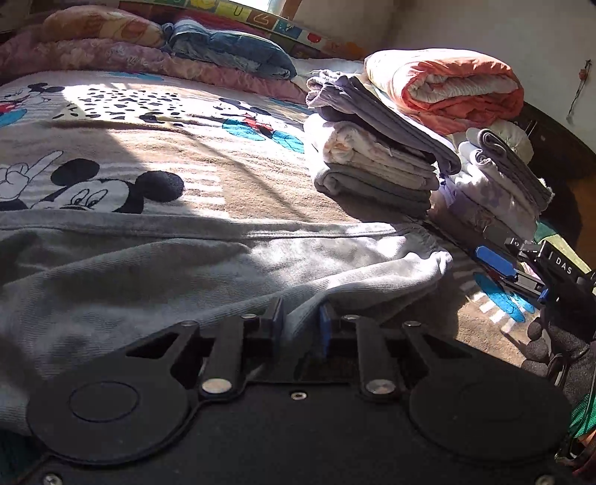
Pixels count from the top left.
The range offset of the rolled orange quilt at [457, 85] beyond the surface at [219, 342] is 66.3 cm.
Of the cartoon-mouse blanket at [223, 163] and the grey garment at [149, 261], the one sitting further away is the cartoon-mouse blanket.
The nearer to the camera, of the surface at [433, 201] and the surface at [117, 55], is the surface at [433, 201].
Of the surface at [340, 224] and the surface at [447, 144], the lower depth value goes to the surface at [340, 224].
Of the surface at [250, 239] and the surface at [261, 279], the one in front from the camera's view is the surface at [261, 279].
